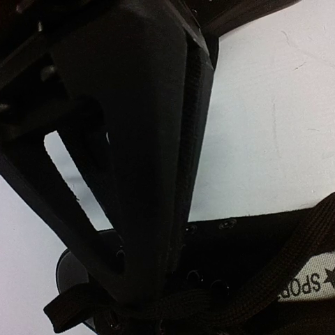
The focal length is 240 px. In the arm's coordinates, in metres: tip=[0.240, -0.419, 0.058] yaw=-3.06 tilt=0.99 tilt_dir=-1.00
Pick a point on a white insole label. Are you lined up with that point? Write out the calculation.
White insole label: at (333, 279)
Going straight down, the gripper lands at: (212, 272)
Error right in the picture ≈ 0.072 m
Error up in the picture ≈ -0.007 m
Picture right, in the arm's axes = (cos(yaw), sin(yaw)) = (cos(-3.06), sin(-3.06)) = (-0.997, -0.082)
Picture up, in the arm's axes = (-sin(yaw), cos(yaw)) = (0.082, -0.997)
Move = error right · picture right + error up · picture up = 0.072 · (-0.997, -0.082) + (-0.007) · (0.082, -0.997) = (-0.072, 0.001) m
Goal = tip + move = (0.240, -0.419) + (-0.072, 0.001) = (0.168, -0.418) m
Length of the move = √((-0.072)² + 0.001²) = 0.072 m
Lined up (within 0.02 m)? 0.072 ≥ 0.02, so no
